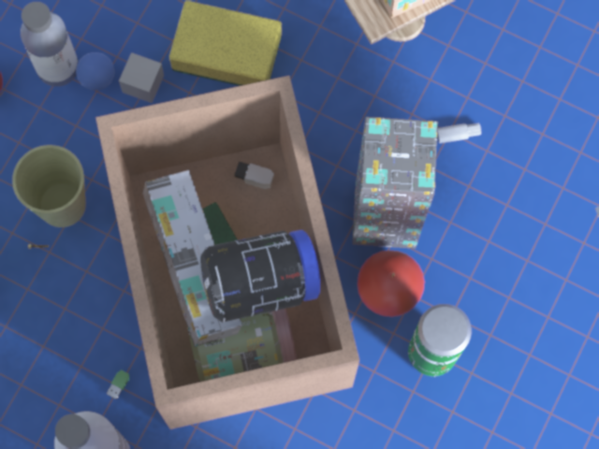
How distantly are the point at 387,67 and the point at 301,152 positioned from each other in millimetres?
252

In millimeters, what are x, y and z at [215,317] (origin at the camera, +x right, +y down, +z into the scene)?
(-82, 91, 1405)

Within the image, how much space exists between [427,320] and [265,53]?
375 mm

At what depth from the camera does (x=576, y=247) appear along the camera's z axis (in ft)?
5.233

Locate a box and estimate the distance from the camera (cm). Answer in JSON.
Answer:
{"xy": [394, 181], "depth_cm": 138.6}

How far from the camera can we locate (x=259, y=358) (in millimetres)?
1481

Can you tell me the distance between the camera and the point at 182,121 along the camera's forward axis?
148.0cm

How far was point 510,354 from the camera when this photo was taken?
1.563 metres

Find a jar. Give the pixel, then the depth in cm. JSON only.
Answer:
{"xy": [259, 274], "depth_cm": 138.2}

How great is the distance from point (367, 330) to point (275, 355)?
13.2cm

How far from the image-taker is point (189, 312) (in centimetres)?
143.8

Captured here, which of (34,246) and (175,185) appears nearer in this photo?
(175,185)

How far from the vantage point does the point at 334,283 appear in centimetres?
140.8

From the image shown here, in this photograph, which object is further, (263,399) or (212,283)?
(263,399)

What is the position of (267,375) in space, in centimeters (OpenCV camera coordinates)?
(-3.1, 14.5, 138.4)

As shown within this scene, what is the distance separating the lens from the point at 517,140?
162.7 centimetres

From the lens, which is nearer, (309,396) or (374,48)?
(309,396)

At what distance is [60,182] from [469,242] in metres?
0.459

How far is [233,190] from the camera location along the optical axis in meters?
1.607
